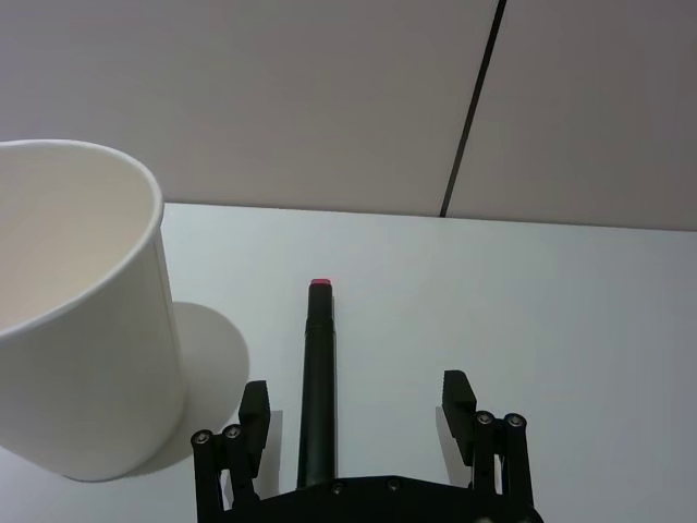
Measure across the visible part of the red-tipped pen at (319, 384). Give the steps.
Actual span ≈ 1.6 cm
Opposite edges: (303, 383), (336, 385)
Span in pixels = √((336 - 303)² + (385 - 383)²) = 33 px
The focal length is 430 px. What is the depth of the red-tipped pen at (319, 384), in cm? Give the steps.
Distance = focal length · actual span / span in pixels = 430 · 1.6 / 33 = 20.8 cm
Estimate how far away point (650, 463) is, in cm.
20.1
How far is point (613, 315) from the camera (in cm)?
26.5
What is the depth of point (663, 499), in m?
0.191
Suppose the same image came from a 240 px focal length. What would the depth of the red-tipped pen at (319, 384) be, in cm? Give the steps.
Distance = focal length · actual span / span in pixels = 240 · 1.6 / 33 = 11.6 cm
